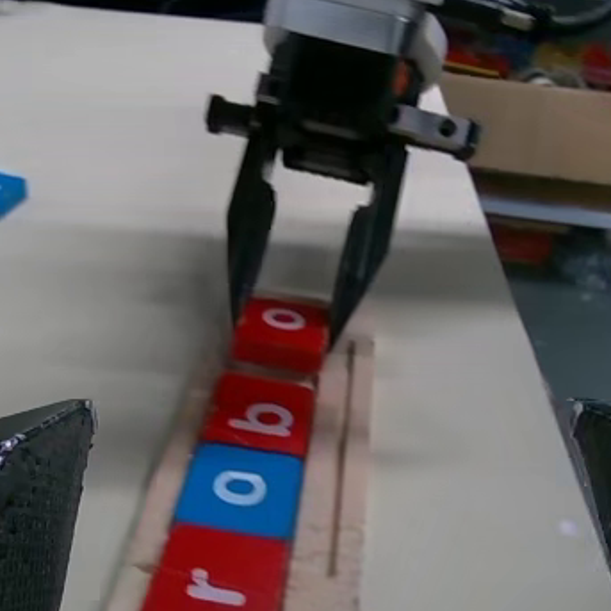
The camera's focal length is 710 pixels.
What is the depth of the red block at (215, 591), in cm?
16.7
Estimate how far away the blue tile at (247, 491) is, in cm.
19.3
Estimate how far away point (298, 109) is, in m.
0.236
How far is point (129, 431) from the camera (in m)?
0.222
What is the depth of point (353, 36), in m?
0.189
